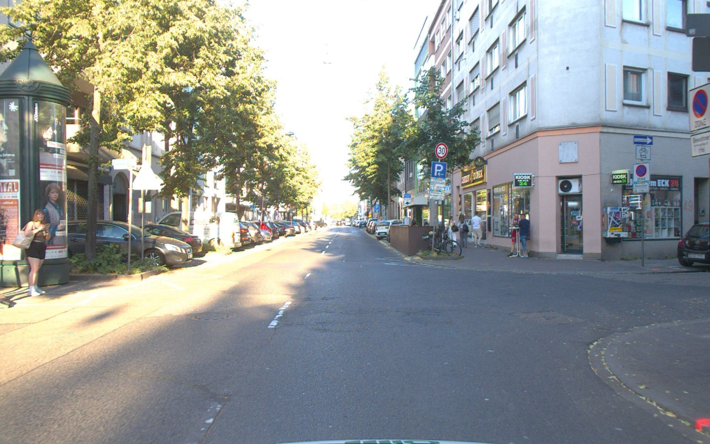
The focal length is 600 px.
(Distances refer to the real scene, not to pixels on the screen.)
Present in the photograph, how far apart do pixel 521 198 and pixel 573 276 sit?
9425 millimetres

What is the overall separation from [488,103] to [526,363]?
2459cm

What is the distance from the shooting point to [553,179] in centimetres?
2187

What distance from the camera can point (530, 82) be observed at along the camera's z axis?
23.1m

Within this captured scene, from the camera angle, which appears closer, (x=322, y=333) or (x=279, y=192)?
(x=322, y=333)

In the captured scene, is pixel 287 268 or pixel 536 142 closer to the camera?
pixel 287 268

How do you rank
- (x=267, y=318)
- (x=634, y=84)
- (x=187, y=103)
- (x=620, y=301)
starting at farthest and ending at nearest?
1. (x=187, y=103)
2. (x=634, y=84)
3. (x=620, y=301)
4. (x=267, y=318)

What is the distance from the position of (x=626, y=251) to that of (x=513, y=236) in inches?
162

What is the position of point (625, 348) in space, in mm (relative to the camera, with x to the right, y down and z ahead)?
(3299, 1545, 7439)

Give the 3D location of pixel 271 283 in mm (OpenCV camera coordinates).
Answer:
(-2250, 1568, 14969)

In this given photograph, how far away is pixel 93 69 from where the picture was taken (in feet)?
57.9

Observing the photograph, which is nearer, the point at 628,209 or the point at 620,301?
the point at 620,301

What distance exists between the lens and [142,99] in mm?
15134

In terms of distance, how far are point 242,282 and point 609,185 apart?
43.9 feet

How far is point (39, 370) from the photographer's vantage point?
6.26 meters

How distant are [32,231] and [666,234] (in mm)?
20801

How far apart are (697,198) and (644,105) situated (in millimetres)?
4826

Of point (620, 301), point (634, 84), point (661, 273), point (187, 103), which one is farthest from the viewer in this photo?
point (187, 103)

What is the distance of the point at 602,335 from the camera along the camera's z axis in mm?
8336

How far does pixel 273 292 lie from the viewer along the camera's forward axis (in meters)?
13.2

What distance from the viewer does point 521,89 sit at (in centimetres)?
2477

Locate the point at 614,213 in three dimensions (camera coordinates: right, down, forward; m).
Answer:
(8.85, -0.17, 20.83)

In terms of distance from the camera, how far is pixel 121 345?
7.43 metres
